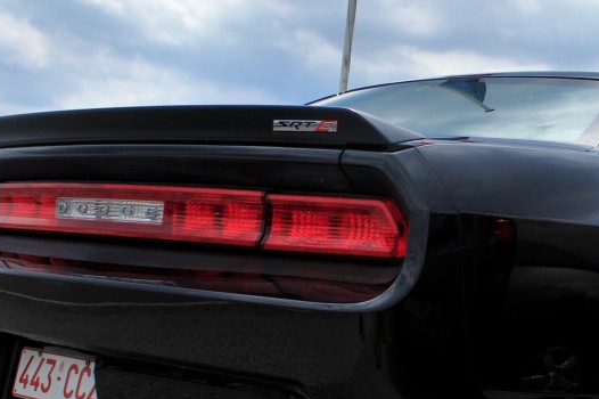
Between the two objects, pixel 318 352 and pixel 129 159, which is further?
pixel 129 159

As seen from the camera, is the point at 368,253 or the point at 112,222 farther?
the point at 112,222

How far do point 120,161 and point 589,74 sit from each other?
4.66 ft

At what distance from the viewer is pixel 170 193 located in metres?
2.47

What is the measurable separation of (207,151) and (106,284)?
344 millimetres

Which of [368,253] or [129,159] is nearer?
[368,253]

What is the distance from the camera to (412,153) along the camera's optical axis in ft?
7.23

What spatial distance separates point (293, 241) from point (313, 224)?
0.18 feet

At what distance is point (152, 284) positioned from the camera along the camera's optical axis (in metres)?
2.35

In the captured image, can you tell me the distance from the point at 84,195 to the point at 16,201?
0.97 feet

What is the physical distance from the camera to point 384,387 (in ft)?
6.79

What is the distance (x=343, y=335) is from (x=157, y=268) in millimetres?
514

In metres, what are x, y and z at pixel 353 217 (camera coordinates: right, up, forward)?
(0.10, -0.03, 2.20)

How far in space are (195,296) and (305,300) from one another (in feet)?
0.78

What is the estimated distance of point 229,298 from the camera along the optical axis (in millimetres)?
2206

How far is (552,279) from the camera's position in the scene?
88.1 inches

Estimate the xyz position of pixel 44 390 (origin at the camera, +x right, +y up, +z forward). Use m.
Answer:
(-0.57, -0.43, 2.65)

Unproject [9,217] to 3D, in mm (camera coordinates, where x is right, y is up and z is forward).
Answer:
(-696, -48, 2909)

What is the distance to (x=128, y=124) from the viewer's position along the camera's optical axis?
103 inches

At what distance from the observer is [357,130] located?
2233 millimetres

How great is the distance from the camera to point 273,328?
2143 millimetres
